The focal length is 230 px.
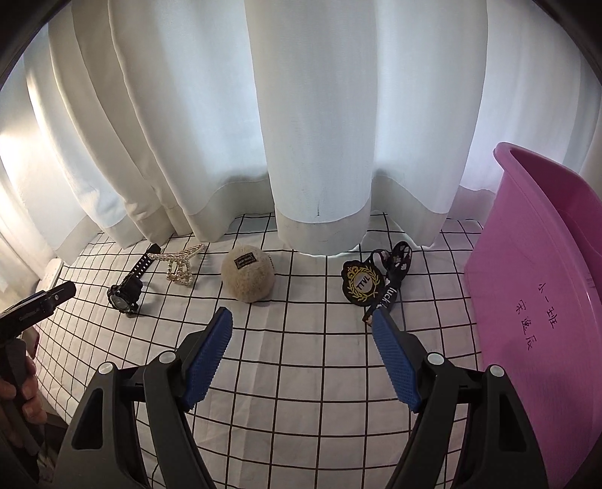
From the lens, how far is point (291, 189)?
231mm

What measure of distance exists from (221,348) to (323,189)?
6.99 inches

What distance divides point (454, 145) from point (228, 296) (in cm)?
32.1

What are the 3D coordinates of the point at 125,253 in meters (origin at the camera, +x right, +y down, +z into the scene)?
(-0.360, -0.005, 0.371)

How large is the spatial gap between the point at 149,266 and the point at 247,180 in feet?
0.75

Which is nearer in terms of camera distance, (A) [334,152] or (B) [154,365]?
(B) [154,365]

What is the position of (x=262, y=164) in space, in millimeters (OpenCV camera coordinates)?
(-57, -131, 310)

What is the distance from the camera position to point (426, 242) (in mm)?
297

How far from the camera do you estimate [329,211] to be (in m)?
0.25

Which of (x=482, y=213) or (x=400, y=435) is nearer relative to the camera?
(x=400, y=435)

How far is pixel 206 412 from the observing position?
0.649 ft

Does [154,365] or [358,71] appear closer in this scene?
[154,365]

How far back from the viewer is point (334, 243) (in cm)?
29.5

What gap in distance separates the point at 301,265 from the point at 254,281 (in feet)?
0.25

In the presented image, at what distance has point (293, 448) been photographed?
0.568 feet

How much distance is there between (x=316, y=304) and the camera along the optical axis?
27.4 centimetres

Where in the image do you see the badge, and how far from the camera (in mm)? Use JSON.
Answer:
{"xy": [362, 282], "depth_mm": 273}

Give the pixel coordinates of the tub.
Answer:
[534, 301]

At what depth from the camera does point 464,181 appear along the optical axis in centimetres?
27.1
